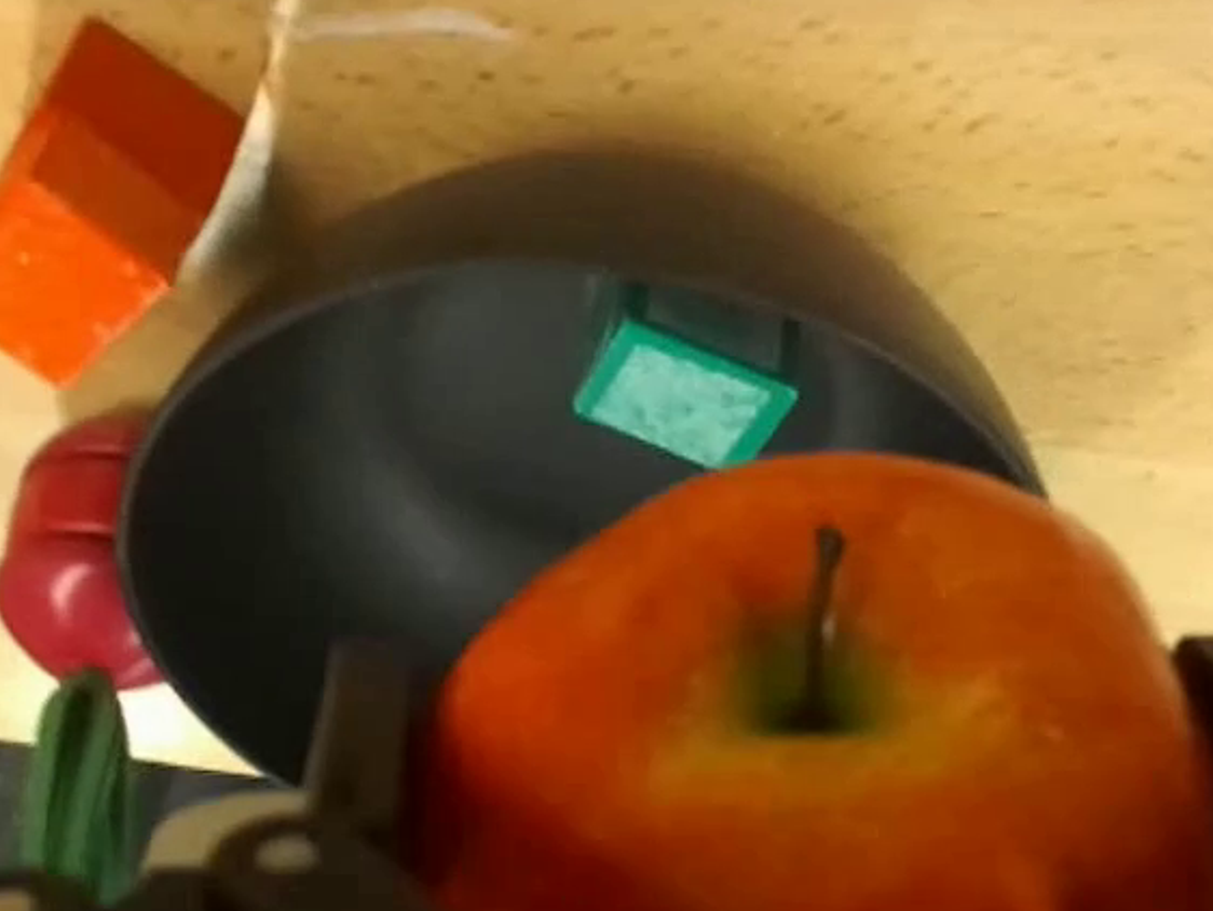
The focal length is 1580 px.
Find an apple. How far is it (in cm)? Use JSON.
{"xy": [847, 825], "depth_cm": 12.4}
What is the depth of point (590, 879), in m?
0.13
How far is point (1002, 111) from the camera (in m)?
0.27
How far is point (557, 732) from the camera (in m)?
0.14
